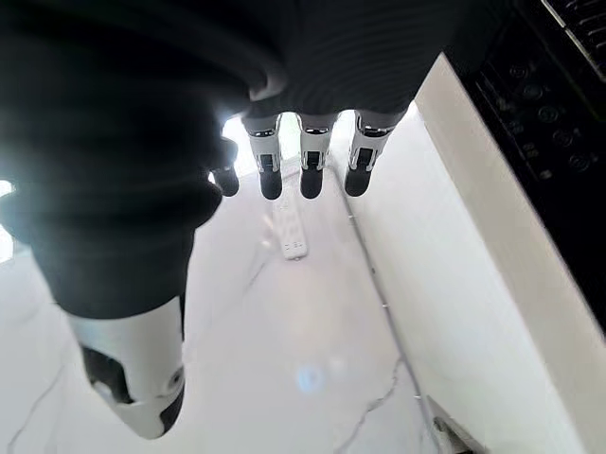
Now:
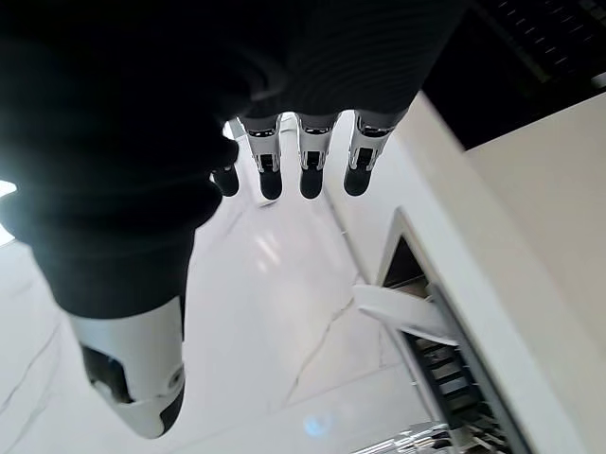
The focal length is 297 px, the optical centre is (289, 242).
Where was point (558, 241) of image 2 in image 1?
out of view
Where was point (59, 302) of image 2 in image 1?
on the gripper
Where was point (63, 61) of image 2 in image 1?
on the gripper
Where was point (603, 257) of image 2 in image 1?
out of view
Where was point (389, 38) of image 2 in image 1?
on the gripper
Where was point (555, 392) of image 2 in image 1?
out of view
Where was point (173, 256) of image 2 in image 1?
on the gripper
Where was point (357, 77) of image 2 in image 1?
on the gripper
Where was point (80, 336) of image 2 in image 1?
on the gripper
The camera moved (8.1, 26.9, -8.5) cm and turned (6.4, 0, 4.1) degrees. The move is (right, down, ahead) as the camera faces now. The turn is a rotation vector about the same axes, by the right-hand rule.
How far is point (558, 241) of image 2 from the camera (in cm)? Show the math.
In image 1: out of view, so can't triangulate
Depth ≈ 26.2 cm
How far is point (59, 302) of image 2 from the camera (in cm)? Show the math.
In image 1: it moves with the camera, so can't triangulate
Depth ≈ 6.6 cm
